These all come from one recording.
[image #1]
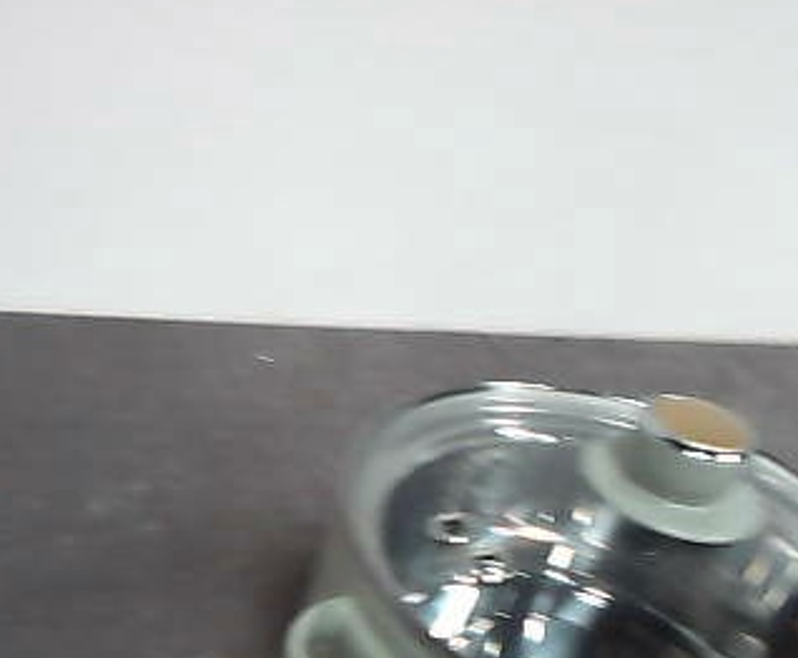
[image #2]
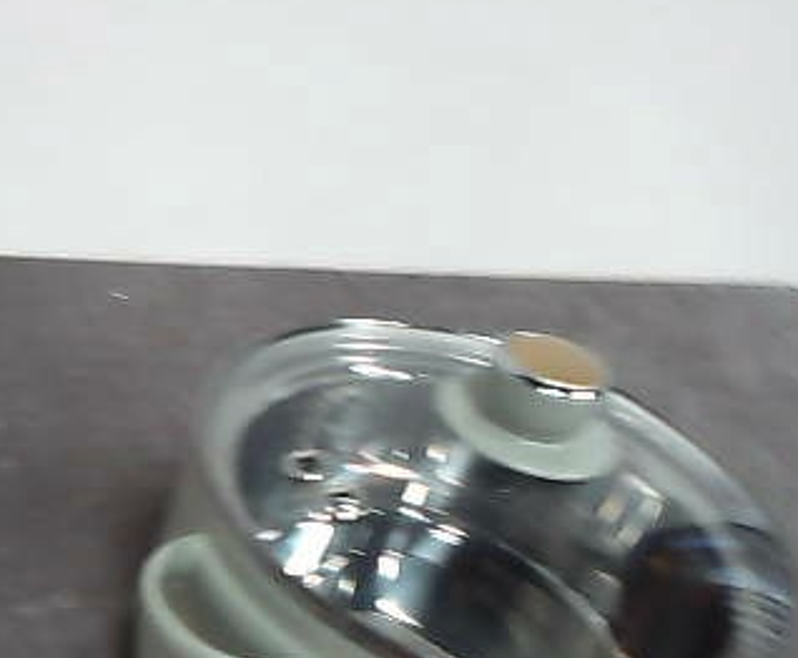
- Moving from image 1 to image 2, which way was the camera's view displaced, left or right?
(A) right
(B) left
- A
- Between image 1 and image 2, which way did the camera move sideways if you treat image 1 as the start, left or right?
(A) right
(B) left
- A
